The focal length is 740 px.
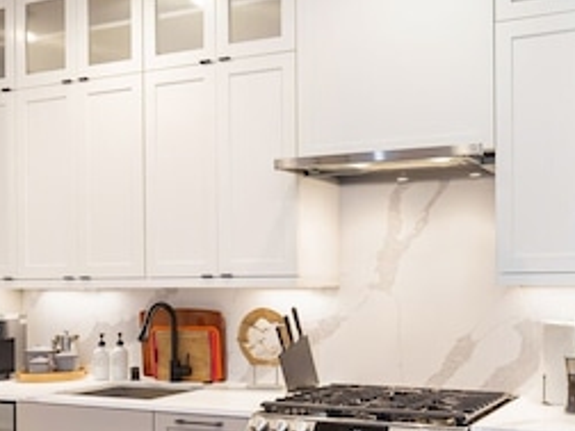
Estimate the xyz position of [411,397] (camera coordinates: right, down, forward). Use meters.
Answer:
(0.44, 0.65, 2.54)

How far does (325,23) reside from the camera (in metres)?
2.86

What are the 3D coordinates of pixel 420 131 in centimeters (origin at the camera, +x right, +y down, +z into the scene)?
(48, -30, 262)

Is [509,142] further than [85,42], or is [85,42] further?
[85,42]

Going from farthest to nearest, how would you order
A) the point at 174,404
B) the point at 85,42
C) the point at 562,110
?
the point at 85,42 > the point at 174,404 > the point at 562,110

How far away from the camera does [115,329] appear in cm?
374

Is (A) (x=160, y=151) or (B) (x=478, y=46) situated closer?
(B) (x=478, y=46)

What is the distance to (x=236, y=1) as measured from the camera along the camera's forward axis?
3120 millimetres

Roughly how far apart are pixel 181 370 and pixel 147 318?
303 millimetres

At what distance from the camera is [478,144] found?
8.11ft

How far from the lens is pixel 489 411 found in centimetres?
235

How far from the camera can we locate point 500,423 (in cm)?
218

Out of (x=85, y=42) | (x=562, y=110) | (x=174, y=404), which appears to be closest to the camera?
(x=562, y=110)

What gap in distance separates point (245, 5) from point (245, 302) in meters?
1.25

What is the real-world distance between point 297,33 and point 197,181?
72 cm

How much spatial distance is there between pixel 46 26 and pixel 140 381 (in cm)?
167

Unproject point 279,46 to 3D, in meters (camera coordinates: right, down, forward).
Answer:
(-0.01, -0.65, 2.96)

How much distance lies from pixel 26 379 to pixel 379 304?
67.4 inches

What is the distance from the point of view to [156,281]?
3215 mm

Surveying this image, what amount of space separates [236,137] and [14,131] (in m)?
1.20

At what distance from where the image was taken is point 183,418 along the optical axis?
274 centimetres

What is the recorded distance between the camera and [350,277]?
311 centimetres

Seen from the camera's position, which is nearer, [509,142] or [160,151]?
[509,142]
